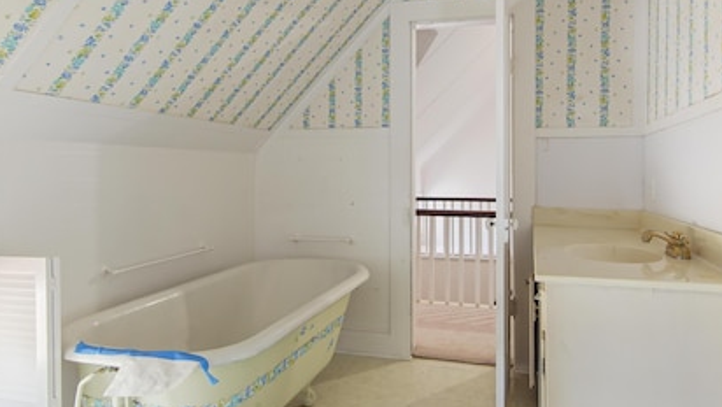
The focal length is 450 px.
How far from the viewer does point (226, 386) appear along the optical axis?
5.25ft

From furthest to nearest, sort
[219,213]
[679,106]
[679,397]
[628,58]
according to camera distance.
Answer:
1. [219,213]
2. [628,58]
3. [679,106]
4. [679,397]

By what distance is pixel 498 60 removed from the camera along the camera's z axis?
79.2 inches

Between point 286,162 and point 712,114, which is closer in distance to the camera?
point 712,114

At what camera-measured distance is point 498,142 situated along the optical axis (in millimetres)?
2005

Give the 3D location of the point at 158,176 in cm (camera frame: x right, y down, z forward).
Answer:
(-103, -15, 248)

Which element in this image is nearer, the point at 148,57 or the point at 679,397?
the point at 679,397

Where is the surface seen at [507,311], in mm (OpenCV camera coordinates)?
(744, 537, 2217)

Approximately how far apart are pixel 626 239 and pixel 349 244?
169 centimetres

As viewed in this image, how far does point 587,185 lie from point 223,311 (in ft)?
7.26

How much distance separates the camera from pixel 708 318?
1.24m

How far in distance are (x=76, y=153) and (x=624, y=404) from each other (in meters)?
2.30

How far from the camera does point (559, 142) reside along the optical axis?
2.58 meters

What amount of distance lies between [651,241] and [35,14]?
2514mm

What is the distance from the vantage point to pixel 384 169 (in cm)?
298

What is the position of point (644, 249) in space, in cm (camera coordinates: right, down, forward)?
(128, 21, 191)

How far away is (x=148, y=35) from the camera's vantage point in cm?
183

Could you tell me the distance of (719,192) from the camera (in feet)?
4.81

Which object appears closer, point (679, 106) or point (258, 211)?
point (679, 106)

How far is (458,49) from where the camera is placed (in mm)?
5030

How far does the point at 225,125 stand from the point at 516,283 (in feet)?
6.52

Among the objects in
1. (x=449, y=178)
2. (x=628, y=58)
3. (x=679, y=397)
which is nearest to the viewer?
(x=679, y=397)

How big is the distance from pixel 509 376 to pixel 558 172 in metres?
1.23
